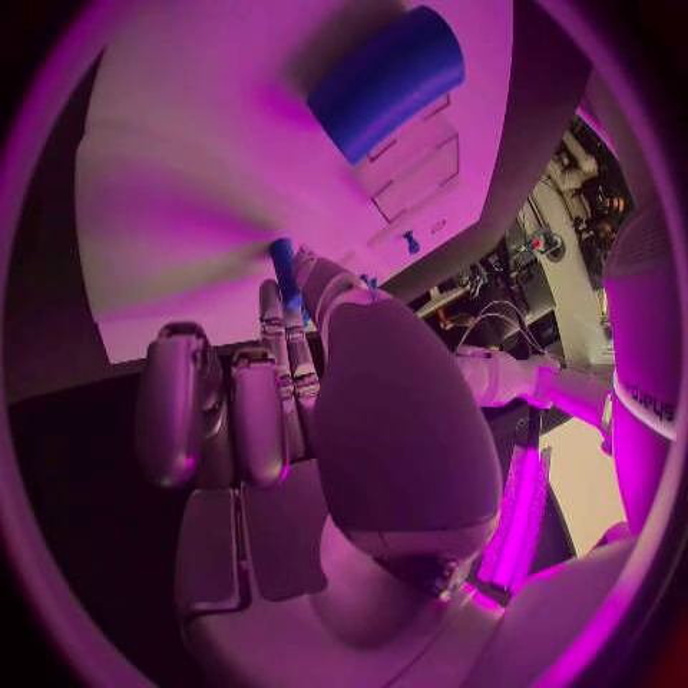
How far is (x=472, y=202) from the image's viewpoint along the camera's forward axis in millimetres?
191

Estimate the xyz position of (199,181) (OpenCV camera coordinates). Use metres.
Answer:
(-0.068, -0.064, 0.066)

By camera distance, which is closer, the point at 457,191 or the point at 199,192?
the point at 199,192

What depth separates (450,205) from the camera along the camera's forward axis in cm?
17.8

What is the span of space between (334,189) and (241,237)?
0.225 feet

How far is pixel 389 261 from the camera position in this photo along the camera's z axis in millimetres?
258

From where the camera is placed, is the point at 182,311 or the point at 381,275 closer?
the point at 182,311

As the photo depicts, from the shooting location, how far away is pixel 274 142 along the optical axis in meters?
0.071

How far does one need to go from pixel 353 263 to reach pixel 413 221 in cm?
7.8

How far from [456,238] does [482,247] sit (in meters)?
0.235

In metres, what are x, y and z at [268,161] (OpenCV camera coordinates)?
(-0.036, -0.075, 0.078)

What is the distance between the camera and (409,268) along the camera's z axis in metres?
0.331

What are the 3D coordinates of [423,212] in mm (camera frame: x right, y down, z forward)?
(88, -109, 171)

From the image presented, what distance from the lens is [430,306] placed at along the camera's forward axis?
58.79 inches

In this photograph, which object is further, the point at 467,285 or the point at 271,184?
the point at 467,285

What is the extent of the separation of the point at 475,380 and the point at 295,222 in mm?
426

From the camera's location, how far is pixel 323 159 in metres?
0.092

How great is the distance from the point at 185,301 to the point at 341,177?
145 millimetres

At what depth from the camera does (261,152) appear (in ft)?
0.239

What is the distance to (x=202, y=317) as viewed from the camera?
0.545ft

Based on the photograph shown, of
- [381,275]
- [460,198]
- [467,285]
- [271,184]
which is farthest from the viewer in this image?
[467,285]

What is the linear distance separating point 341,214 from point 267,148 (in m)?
0.078

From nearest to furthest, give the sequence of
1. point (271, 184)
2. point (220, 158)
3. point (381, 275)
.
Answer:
point (220, 158)
point (271, 184)
point (381, 275)
